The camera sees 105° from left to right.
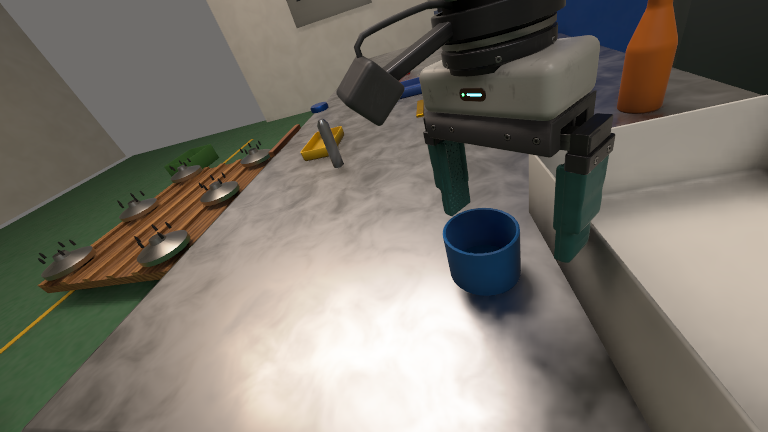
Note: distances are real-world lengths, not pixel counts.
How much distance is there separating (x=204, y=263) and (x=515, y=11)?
0.524 metres

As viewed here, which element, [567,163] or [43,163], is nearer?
[567,163]

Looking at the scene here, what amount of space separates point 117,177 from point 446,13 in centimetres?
686.5

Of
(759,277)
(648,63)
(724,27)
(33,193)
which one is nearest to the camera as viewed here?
(759,277)

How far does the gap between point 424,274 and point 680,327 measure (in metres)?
0.211

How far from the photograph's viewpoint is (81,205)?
4338 millimetres

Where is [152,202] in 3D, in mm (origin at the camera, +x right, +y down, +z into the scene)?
(-2107, -123, 2726)

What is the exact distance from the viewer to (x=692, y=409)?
0.142 m

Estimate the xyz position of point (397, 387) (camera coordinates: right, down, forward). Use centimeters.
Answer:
(1.1, 14.2, 24.8)

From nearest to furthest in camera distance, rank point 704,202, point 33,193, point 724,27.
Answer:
1. point 704,202
2. point 724,27
3. point 33,193

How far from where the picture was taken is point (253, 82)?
201.00 inches

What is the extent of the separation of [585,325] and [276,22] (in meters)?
5.540

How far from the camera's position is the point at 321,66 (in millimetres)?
4831

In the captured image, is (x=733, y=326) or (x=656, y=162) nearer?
(x=733, y=326)

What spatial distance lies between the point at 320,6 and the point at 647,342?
5.299m

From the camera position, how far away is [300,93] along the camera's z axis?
512.6 cm

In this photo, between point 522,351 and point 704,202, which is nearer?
point 522,351

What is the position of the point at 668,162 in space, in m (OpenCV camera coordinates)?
(0.310, -0.058, 0.326)

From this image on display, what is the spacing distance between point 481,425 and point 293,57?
18.138 ft

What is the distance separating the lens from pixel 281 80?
5.033m

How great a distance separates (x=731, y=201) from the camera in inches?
11.92

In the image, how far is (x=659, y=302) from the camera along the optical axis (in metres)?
0.243

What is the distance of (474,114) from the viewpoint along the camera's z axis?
0.618 feet
